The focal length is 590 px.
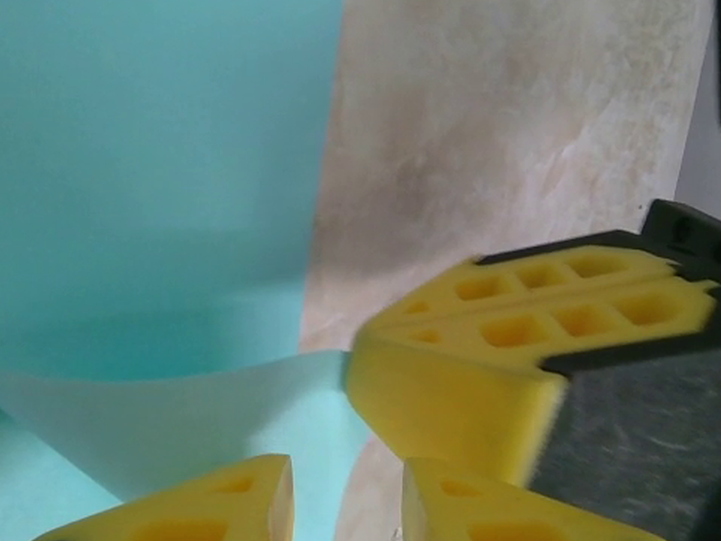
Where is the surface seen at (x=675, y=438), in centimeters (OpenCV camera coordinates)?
(4.6, 2.4, 8.6)

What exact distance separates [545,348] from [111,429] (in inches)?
3.12

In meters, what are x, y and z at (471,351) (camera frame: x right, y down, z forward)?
(0.017, 0.013, 0.092)

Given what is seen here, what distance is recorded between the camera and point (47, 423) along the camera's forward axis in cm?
9.8

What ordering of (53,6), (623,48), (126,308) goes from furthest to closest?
1. (623,48)
2. (126,308)
3. (53,6)

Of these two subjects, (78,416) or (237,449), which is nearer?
(78,416)

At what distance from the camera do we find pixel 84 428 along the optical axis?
104 millimetres

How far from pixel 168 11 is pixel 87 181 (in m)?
0.032

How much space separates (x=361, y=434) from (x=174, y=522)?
11.7cm

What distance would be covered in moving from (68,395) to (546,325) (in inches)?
3.23

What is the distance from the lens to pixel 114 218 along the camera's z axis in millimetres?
99

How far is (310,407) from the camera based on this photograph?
0.158 meters

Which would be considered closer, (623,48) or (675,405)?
(675,405)

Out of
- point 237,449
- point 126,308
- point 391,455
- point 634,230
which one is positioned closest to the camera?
point 126,308

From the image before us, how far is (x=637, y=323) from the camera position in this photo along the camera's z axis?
9.9 cm

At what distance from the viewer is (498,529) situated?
0.232ft

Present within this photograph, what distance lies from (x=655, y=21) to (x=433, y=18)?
246 millimetres

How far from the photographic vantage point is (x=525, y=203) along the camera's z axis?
0.245 metres

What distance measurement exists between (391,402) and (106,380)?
2.03 inches

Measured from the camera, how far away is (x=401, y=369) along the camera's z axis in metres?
0.099

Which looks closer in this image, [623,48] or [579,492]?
[579,492]

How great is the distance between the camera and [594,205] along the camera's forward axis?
12.89 inches

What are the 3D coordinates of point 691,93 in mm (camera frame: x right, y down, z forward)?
(265, -142, 473)
